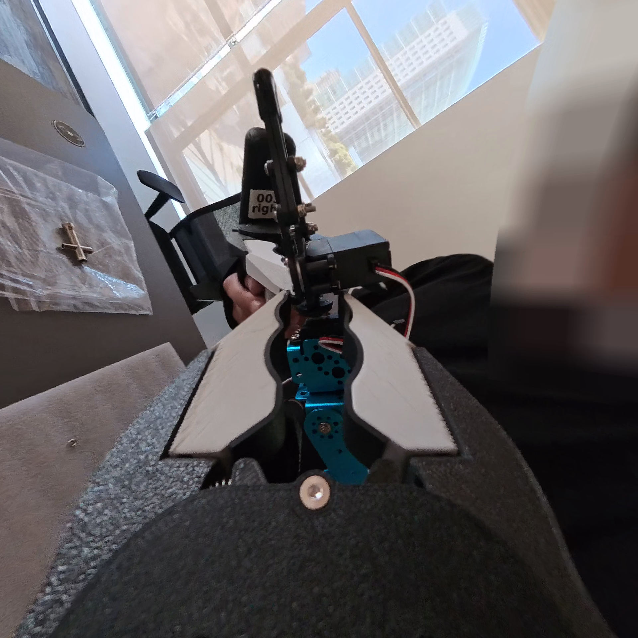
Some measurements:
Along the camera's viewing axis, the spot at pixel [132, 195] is 16.3 inches out.
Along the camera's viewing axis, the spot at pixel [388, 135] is 61.1 inches out.
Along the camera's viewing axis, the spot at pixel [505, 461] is 2.4 inches out.
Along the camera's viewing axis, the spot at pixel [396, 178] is 56.3 inches out.
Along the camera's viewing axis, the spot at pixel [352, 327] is 4.1 inches out.
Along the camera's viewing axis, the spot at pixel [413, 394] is 3.0 inches out.
